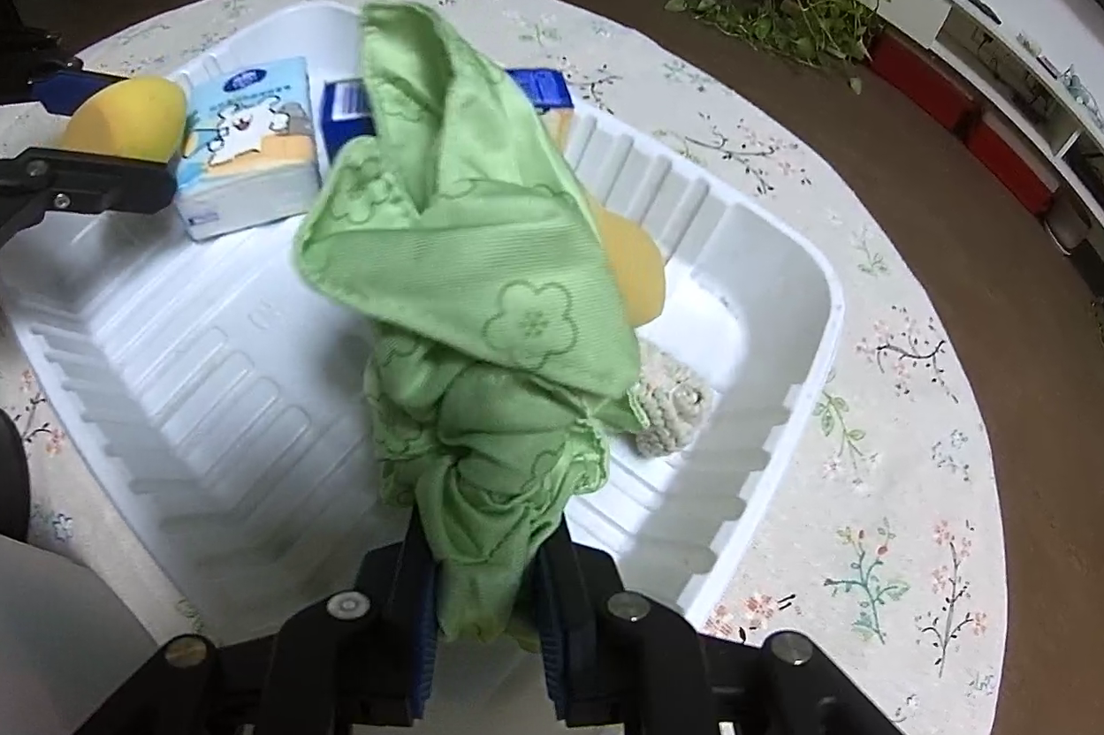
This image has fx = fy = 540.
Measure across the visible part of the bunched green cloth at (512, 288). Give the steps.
True size ≈ 4.1 cm
Edges: (372, 342), (607, 253)
Size in the image = sqrt((607 - 372)^2 + (342 - 253)^2) = 251 px
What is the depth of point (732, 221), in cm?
16.5
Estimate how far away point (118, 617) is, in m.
0.120
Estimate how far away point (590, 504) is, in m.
0.144
